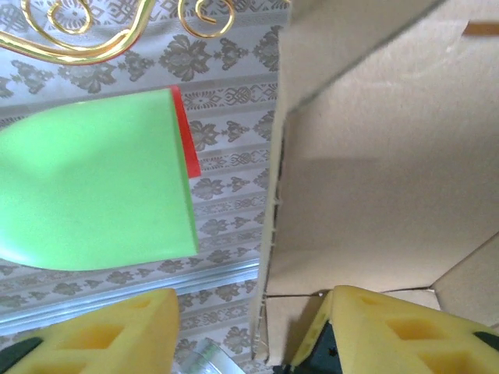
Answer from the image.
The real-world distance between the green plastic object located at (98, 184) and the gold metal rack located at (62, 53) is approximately 13cm.
